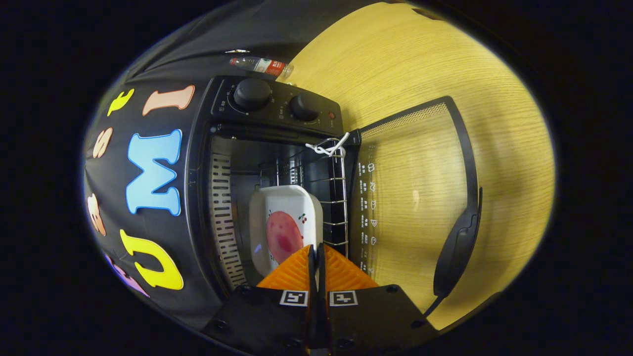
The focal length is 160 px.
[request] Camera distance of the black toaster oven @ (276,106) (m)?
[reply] 0.143 m
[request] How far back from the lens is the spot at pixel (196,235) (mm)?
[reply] 101 mm
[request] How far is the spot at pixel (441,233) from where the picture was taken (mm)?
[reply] 112 mm
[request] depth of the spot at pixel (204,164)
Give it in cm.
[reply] 11.7 cm
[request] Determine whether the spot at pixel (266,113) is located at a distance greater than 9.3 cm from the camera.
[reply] Yes
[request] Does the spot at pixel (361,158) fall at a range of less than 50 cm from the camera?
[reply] Yes
